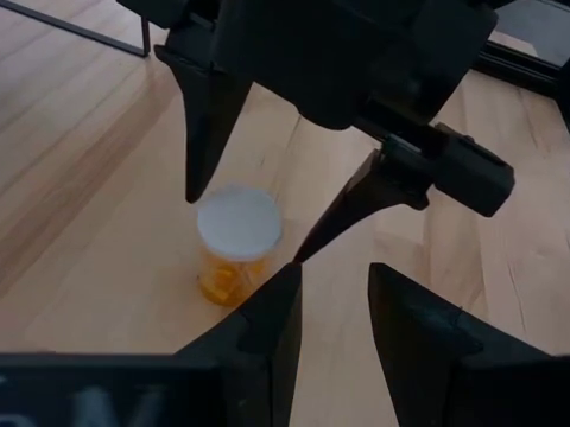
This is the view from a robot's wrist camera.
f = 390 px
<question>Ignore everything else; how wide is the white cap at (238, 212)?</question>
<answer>4.3 cm</answer>
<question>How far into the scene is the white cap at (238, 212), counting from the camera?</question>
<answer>20.4 cm</answer>
